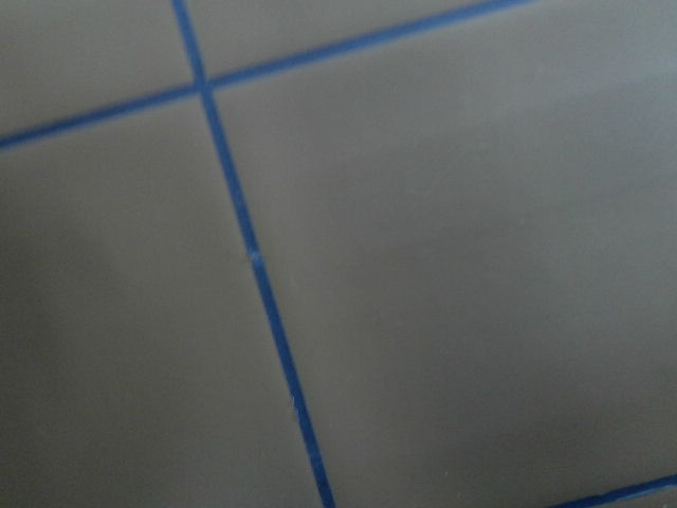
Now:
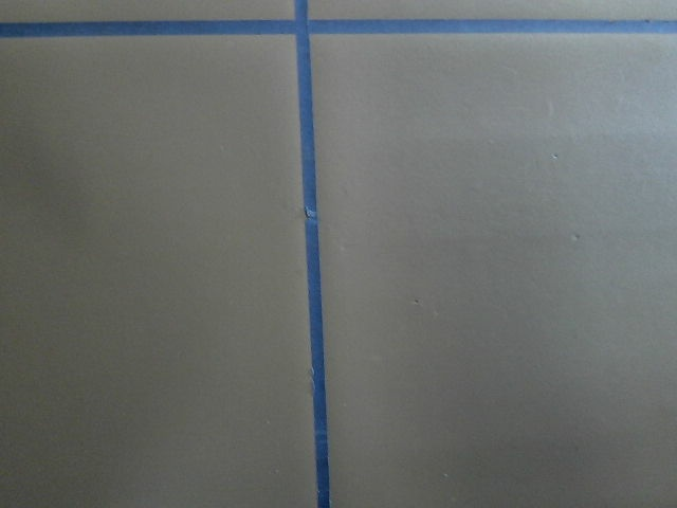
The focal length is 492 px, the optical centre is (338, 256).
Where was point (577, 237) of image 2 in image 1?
[525, 219]
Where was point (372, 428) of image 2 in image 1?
[362, 442]
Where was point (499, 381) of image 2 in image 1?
[477, 376]
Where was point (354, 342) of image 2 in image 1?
[326, 366]
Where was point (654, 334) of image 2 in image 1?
[632, 299]
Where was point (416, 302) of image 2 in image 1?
[376, 317]
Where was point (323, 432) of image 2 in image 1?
[316, 454]
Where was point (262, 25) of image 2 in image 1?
[169, 94]
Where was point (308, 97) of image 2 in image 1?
[227, 149]
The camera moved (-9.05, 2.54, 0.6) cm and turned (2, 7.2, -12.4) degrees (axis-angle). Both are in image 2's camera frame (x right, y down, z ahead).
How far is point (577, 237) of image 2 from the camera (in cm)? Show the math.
In image 1: (525, 219)
Lens distortion: small
With the camera's turn undone = (525, 219) rotated by (-2, -7.2, 12.4) degrees = (459, 270)
Disparity in x = 459 - 577 = -118 px
Pixels from centre = 459 - 338 = 121 px
Depth = (focal length * move right - pixels from centre * move ahead) / disparity = (492 * (-9.05) - 121 * 0.6) / (-118) = (-4452.6 - 72.6) / (-118) = -4525.2 / (-118) = 38.3 cm
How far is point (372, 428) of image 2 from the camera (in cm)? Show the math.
In image 1: (362, 442)
Lens distortion: small
With the camera's turn undone = (362, 442) rotated by (-2, -7.2, 12.4) degrees = (257, 457)
Disparity in x = 257 - 372 = -115 px
Pixels from centre = 257 - 338 = -81 px
Depth = (focal length * move right - pixels from centre * move ahead) / disparity = (492 * (-9.05) - (-81) * 0.6) / (-115) = (-4452.6 - (-48.6)) / (-115) = -4404 / (-115) = 38.3 cm
